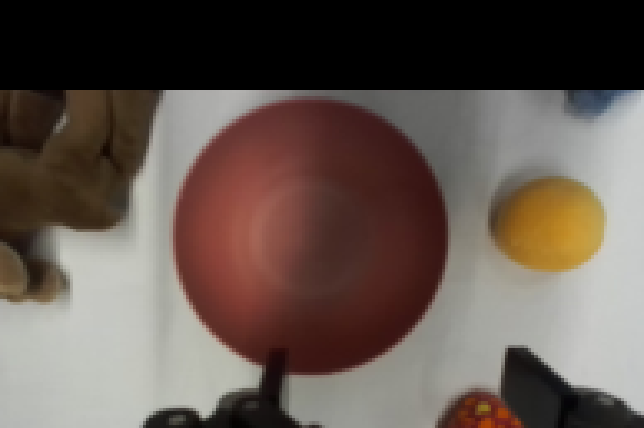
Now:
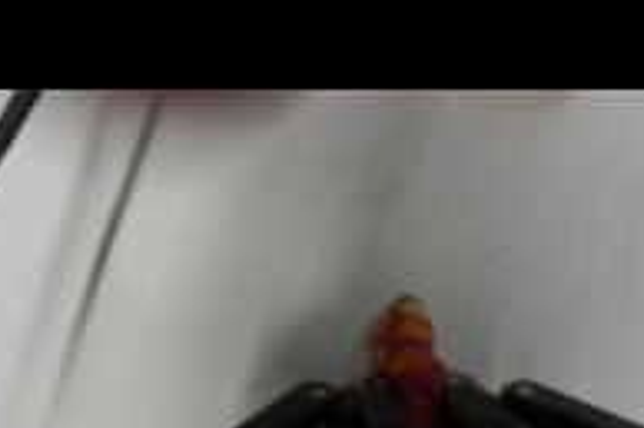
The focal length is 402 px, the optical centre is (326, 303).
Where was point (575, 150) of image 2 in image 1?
[565, 298]
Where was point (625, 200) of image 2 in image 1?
[601, 319]
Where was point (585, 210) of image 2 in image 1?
[576, 330]
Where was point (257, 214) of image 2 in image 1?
[384, 374]
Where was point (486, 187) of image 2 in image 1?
[513, 331]
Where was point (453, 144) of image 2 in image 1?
[489, 312]
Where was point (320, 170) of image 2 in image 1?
[415, 344]
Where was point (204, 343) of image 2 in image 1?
out of view
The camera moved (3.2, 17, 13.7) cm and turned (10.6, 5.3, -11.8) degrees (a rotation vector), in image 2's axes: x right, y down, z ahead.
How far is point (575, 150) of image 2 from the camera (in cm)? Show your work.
Same point in image 1: (565, 298)
Lens distortion: small
With the camera's turn undone = (565, 298) rotated by (-10.6, -5.3, 11.8) degrees = (511, 416)
Disparity in y = 416 - 150 = 266 px
Pixels from centre = 416 - 303 = 113 px
Depth = (focal length * move down - pixels from centre * move ahead) / disparity = (402 * 17 - 113 * 13.7) / 266 = (6834 - 1548.1) / 266 = 5285.9 / 266 = 19.9 cm
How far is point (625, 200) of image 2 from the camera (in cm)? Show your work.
Same point in image 1: (601, 319)
Lens distortion: small
With the camera's turn undone = (601, 319) rotated by (-10.6, -5.3, 11.8) degrees = (542, 443)
Disparity in y = 443 - 200 = 243 px
Pixels from centre = 443 - 303 = 140 px
Depth = (focal length * move down - pixels from centre * move ahead) / disparity = (402 * 17 - 140 * 13.7) / 243 = (6834 - 1918) / 243 = 4916 / 243 = 20.2 cm
